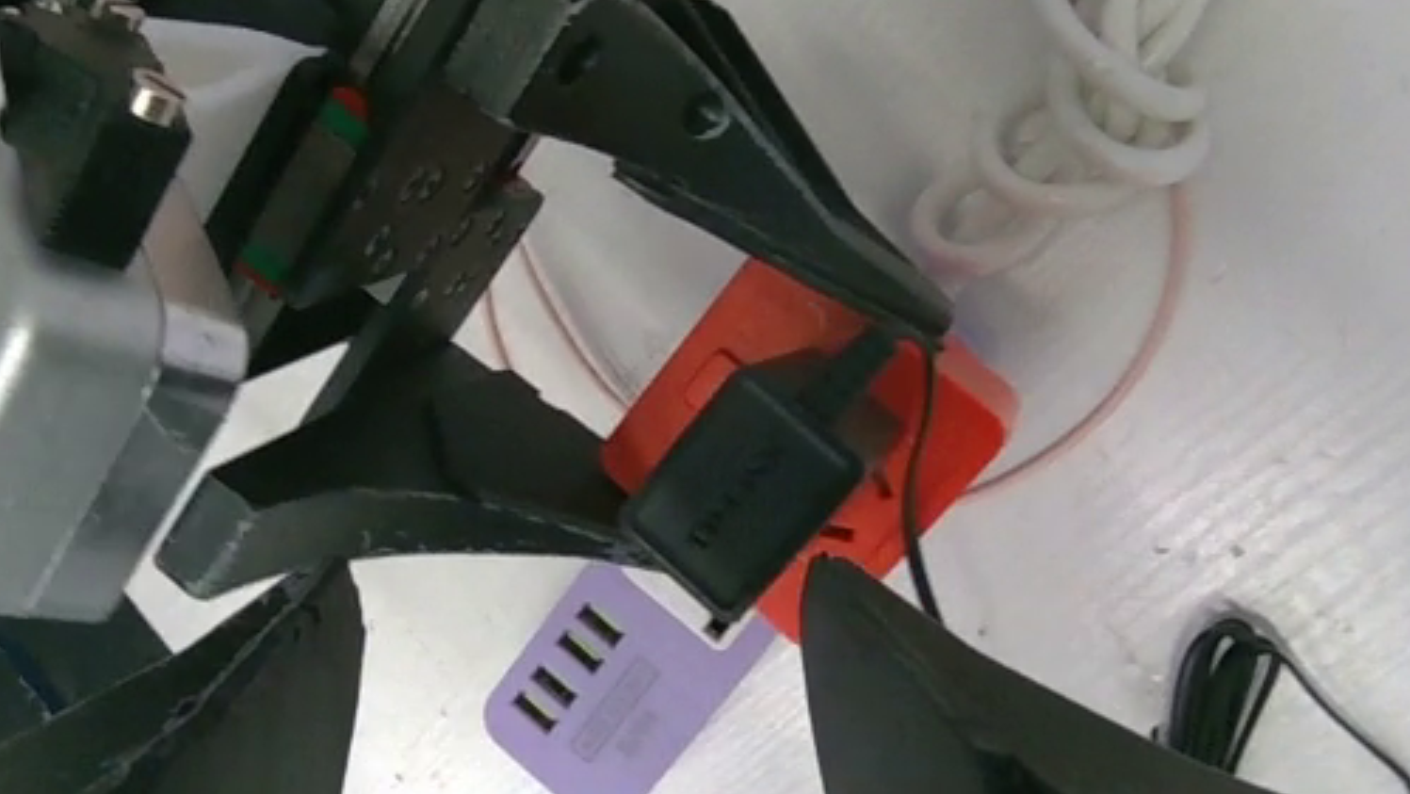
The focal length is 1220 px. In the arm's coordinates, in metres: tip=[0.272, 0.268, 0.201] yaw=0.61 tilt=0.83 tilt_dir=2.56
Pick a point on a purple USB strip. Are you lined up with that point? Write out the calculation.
Purple USB strip: at (614, 690)
Spot straight below the gripper: (850, 398)
Gap right in the image ≈ -0.052 m
Gap up in the image ≈ -0.073 m
Image right, in the arm's axes = (cos(yaw), sin(yaw)) = (cos(0.61), sin(0.61)) = (0.820, 0.573)
Image up, in the arm's axes = (-sin(yaw), cos(yaw)) = (-0.573, 0.820)
Move = gap right × image right + gap up × image up = -0.052 × (0.820, 0.573) + (-0.073) × (-0.573, 0.820) = (-0.001, -0.090) m
Goal = tip + move = (0.272, 0.268) + (-0.001, -0.090) = (0.271, 0.178) m
Length of the move = √((-0.001)² + (-0.090)²) = 0.090 m
Lined up (within 0.02 m)? 0.090 ≥ 0.02, so no
